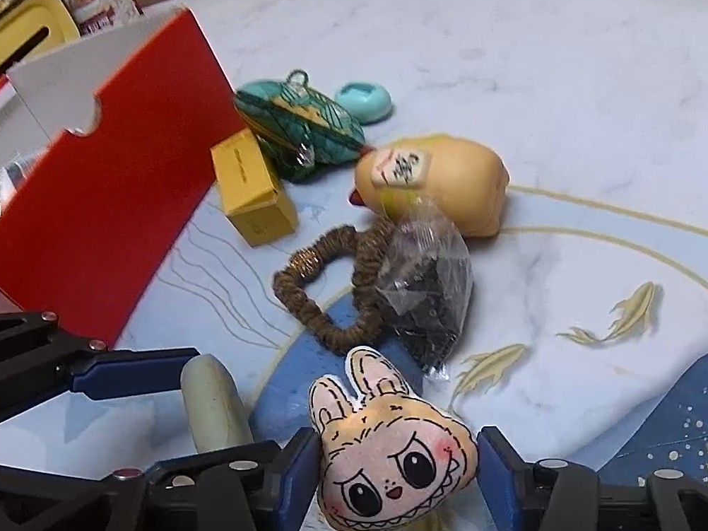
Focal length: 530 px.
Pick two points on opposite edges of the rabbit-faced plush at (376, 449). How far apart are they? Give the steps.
Actual size ≈ 5.1 cm
Endpoints: (318, 378), (429, 514)
Size in the image = sqrt((429 - 318)^2 + (514 - 378)^2) = 176 px
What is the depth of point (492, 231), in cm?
24.8
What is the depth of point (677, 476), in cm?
8.4
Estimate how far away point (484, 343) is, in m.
0.228
